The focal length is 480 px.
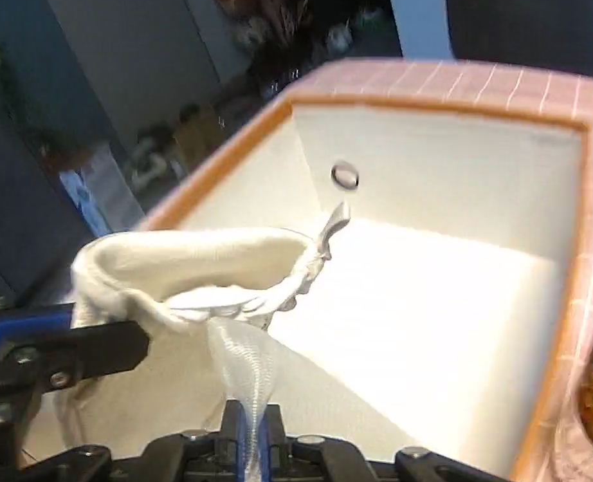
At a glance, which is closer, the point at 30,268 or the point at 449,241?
the point at 449,241

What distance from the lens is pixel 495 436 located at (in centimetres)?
24.6

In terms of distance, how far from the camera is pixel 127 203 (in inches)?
69.09

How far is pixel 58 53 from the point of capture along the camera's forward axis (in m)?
1.766

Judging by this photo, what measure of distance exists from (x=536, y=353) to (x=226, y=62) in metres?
2.638

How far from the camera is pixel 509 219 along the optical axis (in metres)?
0.338

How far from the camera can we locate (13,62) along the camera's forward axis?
160.0cm

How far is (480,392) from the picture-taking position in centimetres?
27.1

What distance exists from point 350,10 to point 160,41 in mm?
1363

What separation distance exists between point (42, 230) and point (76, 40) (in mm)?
868

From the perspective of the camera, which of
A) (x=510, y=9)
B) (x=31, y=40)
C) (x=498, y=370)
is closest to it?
(x=498, y=370)

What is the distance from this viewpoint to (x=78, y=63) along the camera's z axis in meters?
1.861

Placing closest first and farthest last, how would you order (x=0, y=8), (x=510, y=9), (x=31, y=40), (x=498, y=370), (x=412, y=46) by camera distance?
1. (x=498, y=370)
2. (x=510, y=9)
3. (x=0, y=8)
4. (x=31, y=40)
5. (x=412, y=46)

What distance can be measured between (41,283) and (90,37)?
1.104 m

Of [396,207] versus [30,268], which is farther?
[30,268]

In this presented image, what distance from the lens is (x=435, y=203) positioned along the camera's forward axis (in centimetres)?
37.0

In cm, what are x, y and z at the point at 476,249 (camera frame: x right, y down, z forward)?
(14.1, 0.4, 35.9)

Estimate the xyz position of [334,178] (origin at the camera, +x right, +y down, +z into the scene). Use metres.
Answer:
(0.032, -0.054, 0.413)

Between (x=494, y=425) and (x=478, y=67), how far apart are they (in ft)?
1.680

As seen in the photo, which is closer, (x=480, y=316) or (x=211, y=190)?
(x=480, y=316)

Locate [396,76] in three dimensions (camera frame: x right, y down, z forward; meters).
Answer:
(0.141, -0.232, 0.639)

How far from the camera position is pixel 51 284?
170.1 centimetres

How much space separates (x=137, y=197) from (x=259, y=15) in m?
1.370
